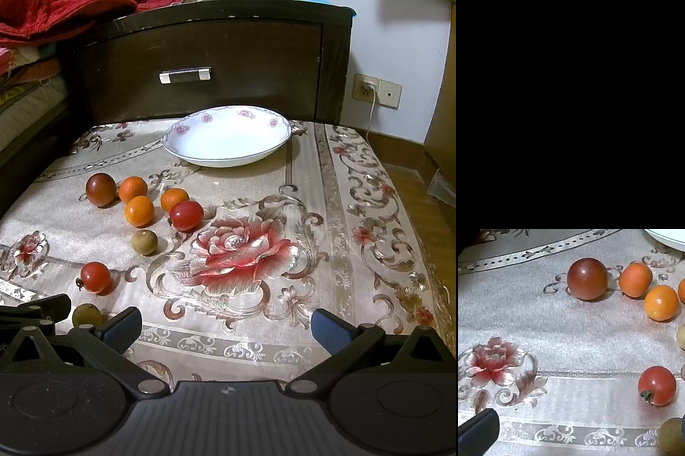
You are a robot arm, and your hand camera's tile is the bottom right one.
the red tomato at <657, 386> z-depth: 7.3 inches
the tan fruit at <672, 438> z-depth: 6.5 inches
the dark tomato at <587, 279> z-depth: 10.1 inches
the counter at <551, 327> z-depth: 10.2 inches
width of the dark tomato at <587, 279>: 1.6 inches
